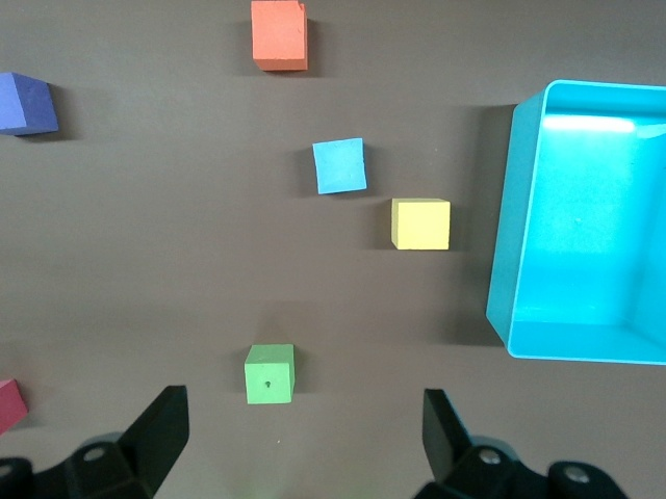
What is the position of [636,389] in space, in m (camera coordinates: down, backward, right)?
(0.211, -0.609, 0.460)

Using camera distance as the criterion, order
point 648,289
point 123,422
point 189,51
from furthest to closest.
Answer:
point 123,422
point 648,289
point 189,51

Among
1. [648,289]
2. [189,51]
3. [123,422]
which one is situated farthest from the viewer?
[123,422]

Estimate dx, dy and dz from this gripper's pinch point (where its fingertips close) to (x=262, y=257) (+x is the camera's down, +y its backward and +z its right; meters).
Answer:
(-0.051, -0.403, -0.092)

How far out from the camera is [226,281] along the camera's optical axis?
0.57 meters

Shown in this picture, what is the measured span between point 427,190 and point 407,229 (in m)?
0.08

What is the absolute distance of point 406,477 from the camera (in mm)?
644

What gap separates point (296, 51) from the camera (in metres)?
0.46

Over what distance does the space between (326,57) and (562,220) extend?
0.39 m

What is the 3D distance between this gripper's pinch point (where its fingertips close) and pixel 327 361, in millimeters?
449

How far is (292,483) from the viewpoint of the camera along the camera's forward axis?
0.65 meters

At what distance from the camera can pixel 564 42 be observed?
1.658 feet

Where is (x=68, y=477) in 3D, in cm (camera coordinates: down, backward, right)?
(5.5, -9.7, -6.5)

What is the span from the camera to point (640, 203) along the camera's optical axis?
0.55m

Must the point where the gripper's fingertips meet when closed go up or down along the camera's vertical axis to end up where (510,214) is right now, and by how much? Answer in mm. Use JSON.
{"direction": "up", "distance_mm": 106}

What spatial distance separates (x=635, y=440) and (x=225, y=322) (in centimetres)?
66.3

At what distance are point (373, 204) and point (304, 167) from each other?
0.10 meters

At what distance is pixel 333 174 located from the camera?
485 millimetres

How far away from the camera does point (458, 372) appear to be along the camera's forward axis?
0.60m

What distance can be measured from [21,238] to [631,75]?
852 millimetres

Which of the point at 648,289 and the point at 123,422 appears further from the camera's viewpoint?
the point at 123,422

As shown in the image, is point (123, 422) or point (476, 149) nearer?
point (476, 149)

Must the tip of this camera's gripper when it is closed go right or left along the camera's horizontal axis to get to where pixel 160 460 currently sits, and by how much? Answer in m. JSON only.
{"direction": "left", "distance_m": 0.044}

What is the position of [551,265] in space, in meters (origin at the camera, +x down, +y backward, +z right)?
(0.020, -0.567, 0.305)

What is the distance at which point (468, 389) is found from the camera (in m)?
0.61

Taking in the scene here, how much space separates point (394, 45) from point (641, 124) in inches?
13.42

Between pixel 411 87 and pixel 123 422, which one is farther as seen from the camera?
pixel 123 422
